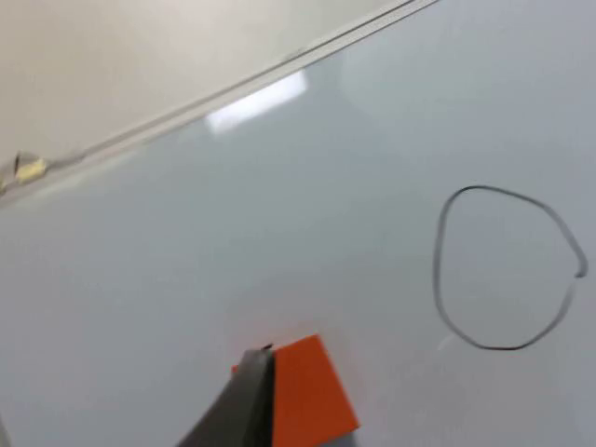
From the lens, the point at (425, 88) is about 16.8 inches away.
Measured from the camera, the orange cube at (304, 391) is 12.1 inches away.
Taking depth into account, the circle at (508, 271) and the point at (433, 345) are 2.8 inches apart.
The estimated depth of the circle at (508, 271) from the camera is 14.3 inches.
